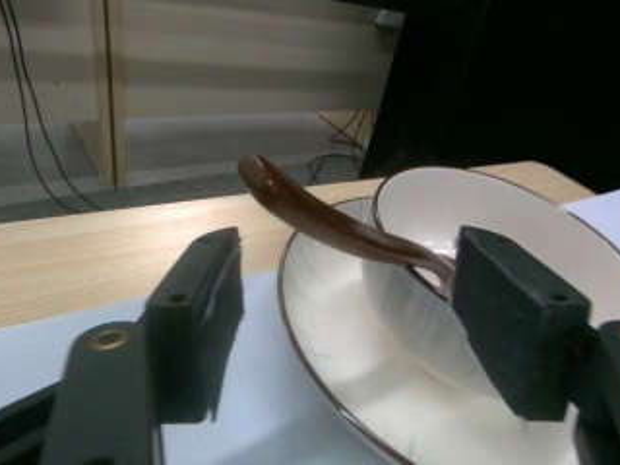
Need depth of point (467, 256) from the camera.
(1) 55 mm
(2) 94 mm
(2) 94 mm

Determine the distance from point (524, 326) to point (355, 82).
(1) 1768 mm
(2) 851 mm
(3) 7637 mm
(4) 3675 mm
(1) 1768 mm

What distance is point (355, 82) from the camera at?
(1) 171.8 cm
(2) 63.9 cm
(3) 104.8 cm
(1) 171.8 cm

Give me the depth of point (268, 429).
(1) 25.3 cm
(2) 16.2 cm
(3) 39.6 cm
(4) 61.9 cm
(2) 16.2 cm

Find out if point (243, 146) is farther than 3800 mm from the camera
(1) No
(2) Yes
(1) No

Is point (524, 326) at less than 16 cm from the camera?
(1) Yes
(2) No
(1) Yes

